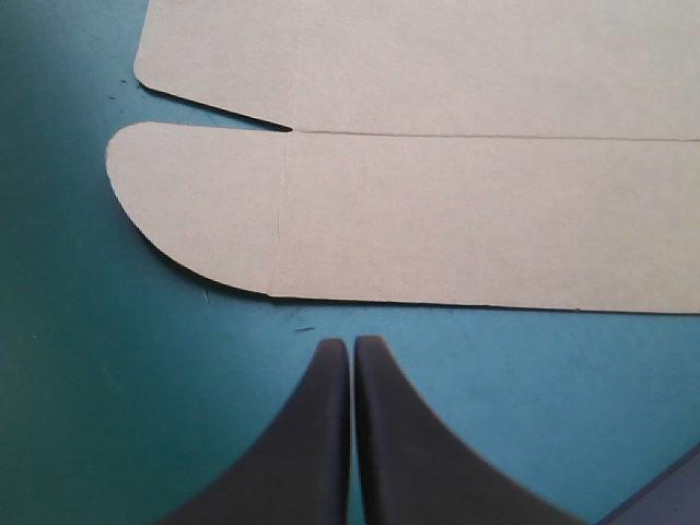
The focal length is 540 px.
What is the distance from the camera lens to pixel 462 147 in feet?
0.955

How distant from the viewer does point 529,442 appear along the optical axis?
0.733 ft

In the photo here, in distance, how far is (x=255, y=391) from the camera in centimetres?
23.4

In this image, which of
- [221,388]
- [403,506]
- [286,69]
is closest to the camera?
[403,506]

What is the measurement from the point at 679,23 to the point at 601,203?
0.484 feet

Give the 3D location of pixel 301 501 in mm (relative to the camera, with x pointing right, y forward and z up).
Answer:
(-5, 62, -30)

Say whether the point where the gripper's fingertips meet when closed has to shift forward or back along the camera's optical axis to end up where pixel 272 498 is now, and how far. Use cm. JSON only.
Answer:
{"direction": "back", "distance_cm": 5.7}

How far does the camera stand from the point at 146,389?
9.24 inches

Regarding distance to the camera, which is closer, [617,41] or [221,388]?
[221,388]

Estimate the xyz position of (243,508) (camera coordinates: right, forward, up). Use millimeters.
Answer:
(-11, 61, -31)

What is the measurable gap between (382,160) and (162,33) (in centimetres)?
16.5

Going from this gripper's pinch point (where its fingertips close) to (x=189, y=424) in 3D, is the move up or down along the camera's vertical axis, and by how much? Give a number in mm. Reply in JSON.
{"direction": "down", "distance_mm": 48}

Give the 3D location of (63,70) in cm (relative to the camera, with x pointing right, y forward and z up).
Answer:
(-16.7, 32.5, 9.8)

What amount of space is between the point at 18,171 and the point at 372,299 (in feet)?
0.660

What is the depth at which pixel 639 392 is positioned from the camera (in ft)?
0.763

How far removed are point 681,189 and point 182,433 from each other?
10.44 inches

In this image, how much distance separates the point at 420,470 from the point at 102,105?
302mm

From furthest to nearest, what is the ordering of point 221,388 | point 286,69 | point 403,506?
point 286,69 → point 221,388 → point 403,506

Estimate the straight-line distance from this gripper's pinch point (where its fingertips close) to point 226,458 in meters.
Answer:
0.128

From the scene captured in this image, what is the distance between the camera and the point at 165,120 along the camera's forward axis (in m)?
0.306

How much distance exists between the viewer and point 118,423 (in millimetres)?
228

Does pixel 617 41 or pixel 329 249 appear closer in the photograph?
pixel 329 249

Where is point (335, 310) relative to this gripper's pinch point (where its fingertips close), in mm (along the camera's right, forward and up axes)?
(-6, 131, -3)

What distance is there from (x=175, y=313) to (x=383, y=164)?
0.421 feet

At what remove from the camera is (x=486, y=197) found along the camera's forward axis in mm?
276

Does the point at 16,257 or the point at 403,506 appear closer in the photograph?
the point at 403,506

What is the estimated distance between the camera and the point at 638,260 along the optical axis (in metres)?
0.259
